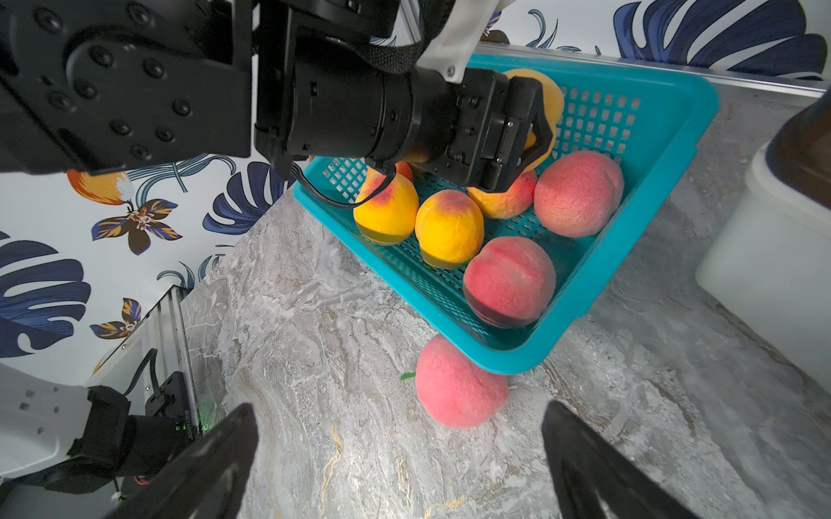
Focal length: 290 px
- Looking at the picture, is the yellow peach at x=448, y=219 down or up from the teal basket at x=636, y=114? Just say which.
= down
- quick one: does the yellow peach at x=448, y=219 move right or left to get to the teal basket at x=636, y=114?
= right
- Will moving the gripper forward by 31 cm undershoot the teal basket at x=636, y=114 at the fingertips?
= Nope.
